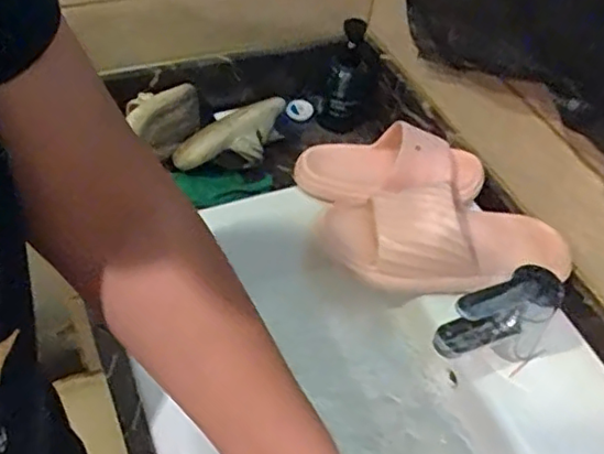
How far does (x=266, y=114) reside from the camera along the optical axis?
0.914m

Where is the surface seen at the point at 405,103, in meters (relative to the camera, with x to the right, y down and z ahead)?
(0.149, -0.179, 0.968)

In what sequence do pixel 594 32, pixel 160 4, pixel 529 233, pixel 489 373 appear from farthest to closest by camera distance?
1. pixel 160 4
2. pixel 529 233
3. pixel 489 373
4. pixel 594 32

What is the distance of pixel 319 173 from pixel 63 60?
0.463 meters

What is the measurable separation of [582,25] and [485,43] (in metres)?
0.165

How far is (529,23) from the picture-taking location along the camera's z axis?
25.57 inches

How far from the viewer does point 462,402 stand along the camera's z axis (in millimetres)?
679

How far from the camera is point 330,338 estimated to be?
72.8 centimetres

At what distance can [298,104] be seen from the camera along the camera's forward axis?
1031mm

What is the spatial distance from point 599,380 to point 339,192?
32.8 cm

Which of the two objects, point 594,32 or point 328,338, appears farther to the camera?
point 328,338

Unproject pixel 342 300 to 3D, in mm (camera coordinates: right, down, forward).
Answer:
(45, 82, 747)

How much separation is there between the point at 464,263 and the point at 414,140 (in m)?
0.168

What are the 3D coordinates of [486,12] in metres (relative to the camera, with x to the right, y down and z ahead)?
(0.195, -0.226, 0.713)

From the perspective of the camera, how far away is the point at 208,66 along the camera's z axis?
3.312 ft

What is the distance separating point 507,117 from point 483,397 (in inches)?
13.04

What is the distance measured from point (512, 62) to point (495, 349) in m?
0.296

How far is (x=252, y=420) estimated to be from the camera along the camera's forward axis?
15.93 inches

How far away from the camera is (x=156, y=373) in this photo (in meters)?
0.413

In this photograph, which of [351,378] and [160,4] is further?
[160,4]

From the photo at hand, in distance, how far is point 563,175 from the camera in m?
0.746

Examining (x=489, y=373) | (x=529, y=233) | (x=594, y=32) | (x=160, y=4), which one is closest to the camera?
(x=594, y=32)
